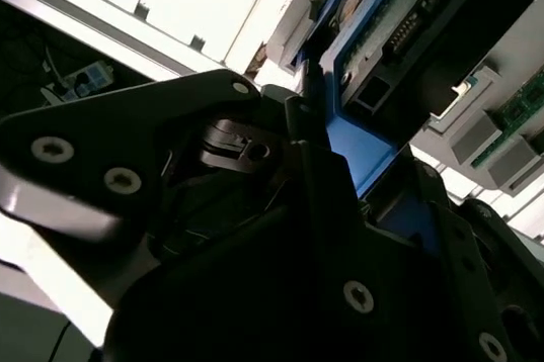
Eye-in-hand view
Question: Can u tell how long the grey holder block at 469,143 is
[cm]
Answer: I'd guess 3.4 centimetres.

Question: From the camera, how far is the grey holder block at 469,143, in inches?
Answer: Approximately 10.7 inches.

